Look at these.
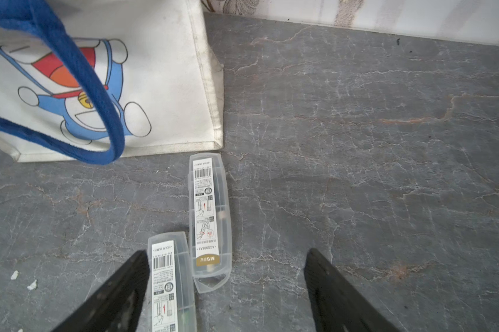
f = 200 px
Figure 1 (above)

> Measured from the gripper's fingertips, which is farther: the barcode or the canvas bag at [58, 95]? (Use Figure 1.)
the canvas bag
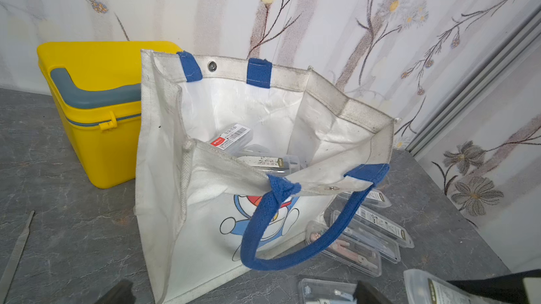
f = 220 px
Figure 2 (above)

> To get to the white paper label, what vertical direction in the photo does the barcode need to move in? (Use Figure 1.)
up
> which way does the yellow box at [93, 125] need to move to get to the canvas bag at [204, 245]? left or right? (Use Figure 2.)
right
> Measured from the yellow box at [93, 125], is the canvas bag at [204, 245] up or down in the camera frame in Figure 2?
down
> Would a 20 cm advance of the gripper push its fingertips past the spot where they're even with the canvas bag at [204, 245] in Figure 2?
yes
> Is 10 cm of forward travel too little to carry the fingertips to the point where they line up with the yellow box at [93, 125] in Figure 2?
yes
